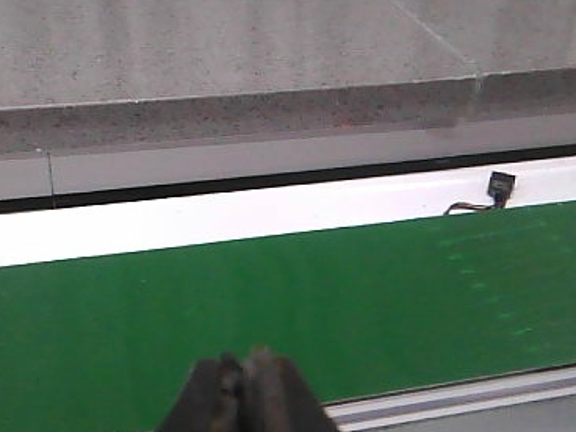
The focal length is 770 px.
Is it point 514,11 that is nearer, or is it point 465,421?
point 465,421

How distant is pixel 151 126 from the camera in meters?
0.628

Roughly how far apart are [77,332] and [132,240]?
0.201m

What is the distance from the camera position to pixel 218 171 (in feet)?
2.236

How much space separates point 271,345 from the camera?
1.365 ft

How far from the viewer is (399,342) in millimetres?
423

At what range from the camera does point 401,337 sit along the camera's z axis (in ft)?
1.399

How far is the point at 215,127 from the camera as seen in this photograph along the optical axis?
64.5cm

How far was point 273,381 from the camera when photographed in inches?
4.27

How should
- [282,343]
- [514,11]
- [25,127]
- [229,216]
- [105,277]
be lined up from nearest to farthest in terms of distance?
[282,343], [105,277], [25,127], [229,216], [514,11]

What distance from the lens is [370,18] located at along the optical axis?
2.653 ft

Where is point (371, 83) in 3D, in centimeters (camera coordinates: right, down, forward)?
(7.1, -11.2, 66.2)

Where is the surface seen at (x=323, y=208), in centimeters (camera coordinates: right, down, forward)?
(3.0, -0.6, 66.6)

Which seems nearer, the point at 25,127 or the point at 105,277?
the point at 105,277

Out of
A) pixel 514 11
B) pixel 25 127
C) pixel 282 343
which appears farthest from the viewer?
pixel 514 11

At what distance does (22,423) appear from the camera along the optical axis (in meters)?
0.360

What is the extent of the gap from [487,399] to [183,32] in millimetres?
483

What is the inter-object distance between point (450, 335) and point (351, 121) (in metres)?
0.291

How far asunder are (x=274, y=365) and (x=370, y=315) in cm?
33.2

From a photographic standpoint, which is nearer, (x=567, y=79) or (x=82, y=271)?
(x=82, y=271)

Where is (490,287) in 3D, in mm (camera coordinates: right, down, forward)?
(121, 43, 468)

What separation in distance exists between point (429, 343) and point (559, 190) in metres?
0.348

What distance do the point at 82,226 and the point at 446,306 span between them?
31.7cm
